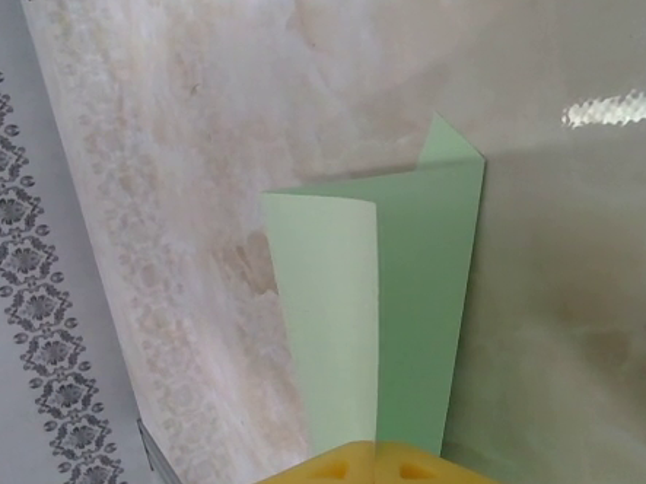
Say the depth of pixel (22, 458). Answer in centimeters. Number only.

69.6

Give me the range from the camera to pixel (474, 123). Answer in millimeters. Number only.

110

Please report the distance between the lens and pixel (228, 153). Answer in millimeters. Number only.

225

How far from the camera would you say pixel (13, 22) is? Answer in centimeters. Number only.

65.5

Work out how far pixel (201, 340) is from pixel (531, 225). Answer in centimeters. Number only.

26.8

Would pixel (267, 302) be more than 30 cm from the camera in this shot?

No

